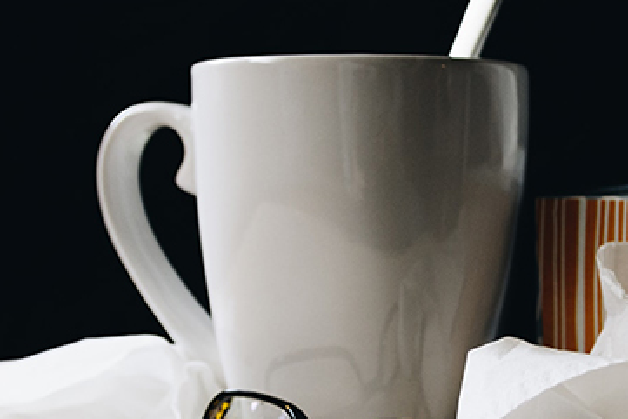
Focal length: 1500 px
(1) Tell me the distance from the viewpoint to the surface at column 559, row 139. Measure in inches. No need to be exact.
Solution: 22in
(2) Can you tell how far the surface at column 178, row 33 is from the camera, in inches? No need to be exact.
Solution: 23in
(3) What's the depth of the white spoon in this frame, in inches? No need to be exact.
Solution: 18in
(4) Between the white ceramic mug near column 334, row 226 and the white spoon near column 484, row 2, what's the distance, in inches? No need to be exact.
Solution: 4in
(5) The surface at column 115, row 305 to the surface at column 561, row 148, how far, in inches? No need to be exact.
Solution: 8in
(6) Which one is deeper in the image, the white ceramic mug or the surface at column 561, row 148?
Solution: the surface at column 561, row 148
